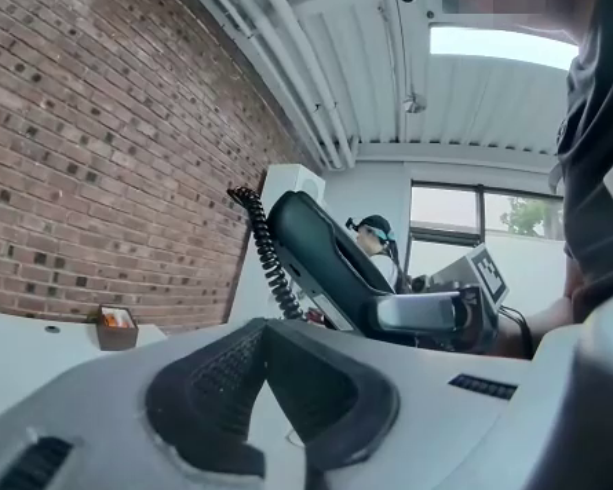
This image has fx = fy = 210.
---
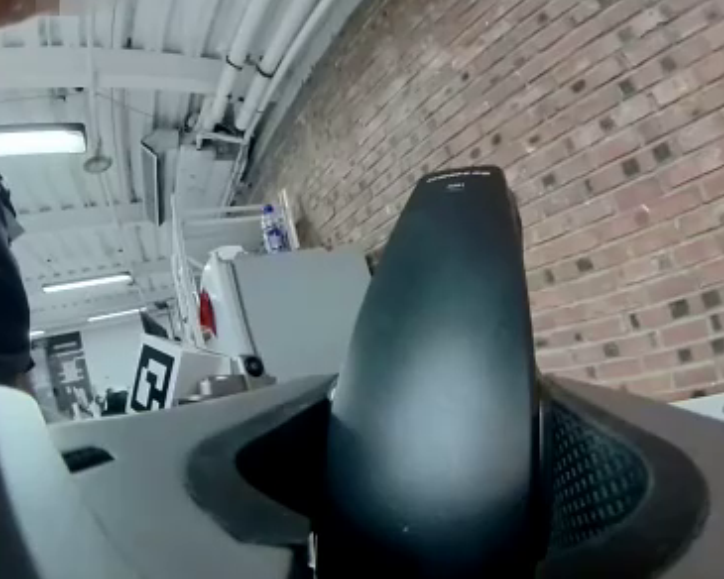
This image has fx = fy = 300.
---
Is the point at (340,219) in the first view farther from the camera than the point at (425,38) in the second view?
Yep
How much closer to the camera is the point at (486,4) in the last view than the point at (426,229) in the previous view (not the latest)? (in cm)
199 cm
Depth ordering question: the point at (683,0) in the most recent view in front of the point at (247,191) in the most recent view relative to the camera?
Yep
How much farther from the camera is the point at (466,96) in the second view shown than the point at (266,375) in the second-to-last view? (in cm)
64 cm
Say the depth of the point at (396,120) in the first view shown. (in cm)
210 cm
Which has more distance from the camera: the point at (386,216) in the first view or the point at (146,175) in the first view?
The point at (386,216) in the first view
